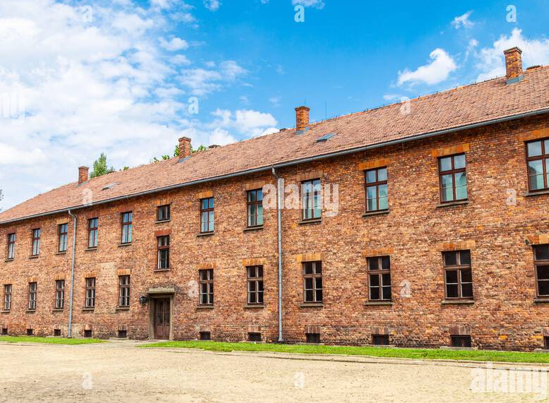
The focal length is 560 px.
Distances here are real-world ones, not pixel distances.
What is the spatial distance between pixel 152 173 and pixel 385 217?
16416 mm

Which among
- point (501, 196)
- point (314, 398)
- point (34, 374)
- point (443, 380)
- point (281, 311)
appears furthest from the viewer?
point (281, 311)

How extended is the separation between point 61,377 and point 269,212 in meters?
12.0

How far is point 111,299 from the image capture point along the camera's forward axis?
2919 cm

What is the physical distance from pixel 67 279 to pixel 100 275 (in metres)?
3.04

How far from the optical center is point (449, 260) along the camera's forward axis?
1824cm

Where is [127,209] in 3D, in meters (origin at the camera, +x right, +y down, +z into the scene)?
(-7.55, 0.46, 29.51)

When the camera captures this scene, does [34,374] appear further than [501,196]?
No

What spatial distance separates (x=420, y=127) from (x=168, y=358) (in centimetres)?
1161

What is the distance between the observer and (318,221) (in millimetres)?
21762

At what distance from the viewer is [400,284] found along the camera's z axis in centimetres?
1909

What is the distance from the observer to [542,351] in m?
15.7

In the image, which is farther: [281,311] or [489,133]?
[281,311]

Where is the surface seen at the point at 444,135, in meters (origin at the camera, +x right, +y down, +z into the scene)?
(5.72, -2.23, 18.90)

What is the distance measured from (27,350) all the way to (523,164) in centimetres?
1964

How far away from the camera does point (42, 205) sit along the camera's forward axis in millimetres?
37111

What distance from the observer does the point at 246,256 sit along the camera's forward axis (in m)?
23.8

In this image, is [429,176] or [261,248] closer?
[429,176]

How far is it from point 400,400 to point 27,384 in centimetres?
784

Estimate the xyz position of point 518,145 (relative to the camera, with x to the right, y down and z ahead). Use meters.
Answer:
(7.57, -1.73, 17.30)

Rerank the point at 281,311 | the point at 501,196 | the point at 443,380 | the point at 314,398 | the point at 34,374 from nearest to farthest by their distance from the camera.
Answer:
the point at 314,398, the point at 443,380, the point at 34,374, the point at 501,196, the point at 281,311

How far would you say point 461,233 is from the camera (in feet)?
59.0

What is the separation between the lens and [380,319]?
19.4 metres
